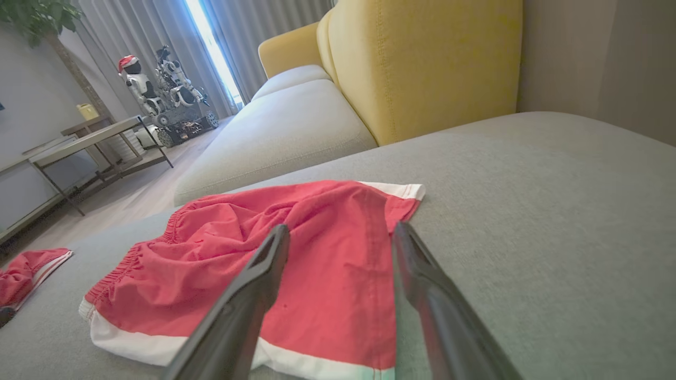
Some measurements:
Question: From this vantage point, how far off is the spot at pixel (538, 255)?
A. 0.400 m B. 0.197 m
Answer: B. 0.197 m

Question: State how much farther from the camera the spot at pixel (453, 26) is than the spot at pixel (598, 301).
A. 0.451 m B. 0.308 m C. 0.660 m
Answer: B. 0.308 m

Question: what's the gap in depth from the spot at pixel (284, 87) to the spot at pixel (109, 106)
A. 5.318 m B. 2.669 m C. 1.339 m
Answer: C. 1.339 m

